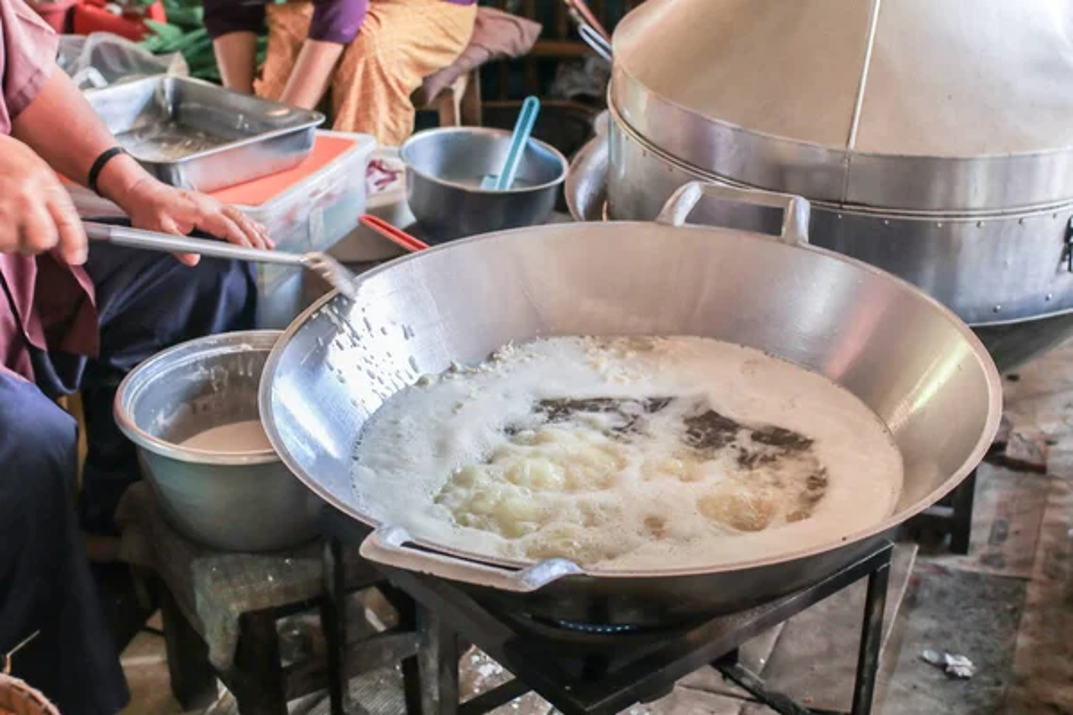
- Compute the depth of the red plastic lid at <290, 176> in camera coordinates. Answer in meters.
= 1.92
